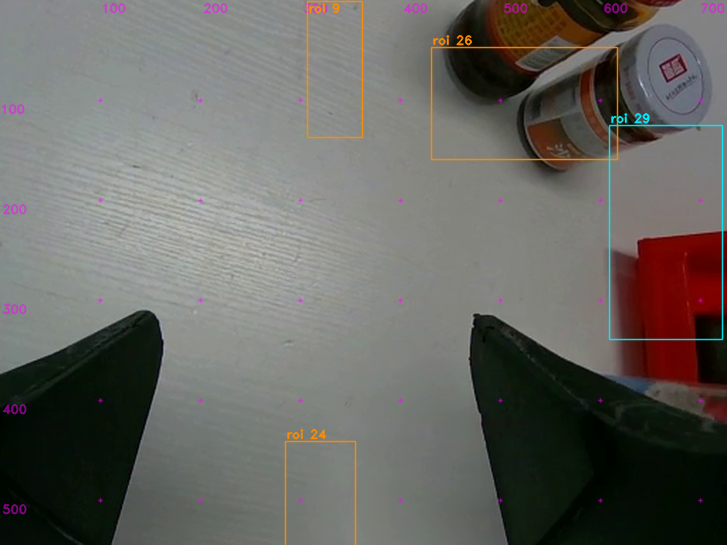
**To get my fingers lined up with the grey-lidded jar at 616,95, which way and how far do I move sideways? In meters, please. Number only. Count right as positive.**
0.164

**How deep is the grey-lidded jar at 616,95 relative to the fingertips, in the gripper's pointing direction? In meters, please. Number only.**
0.191

